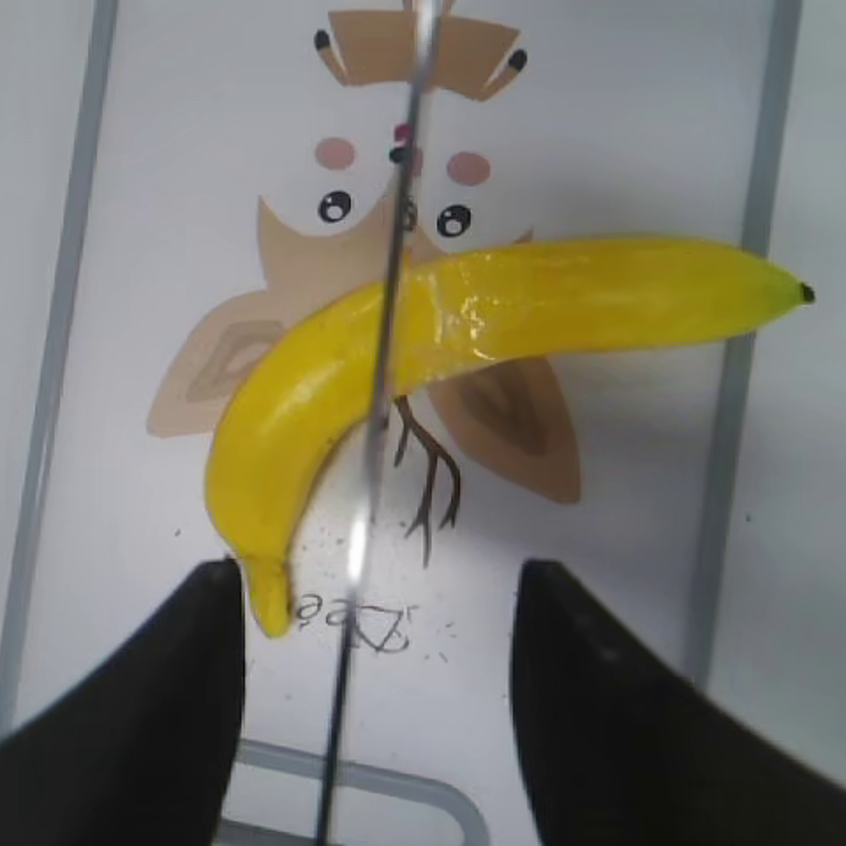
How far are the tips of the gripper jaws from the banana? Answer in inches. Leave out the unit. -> 5.3
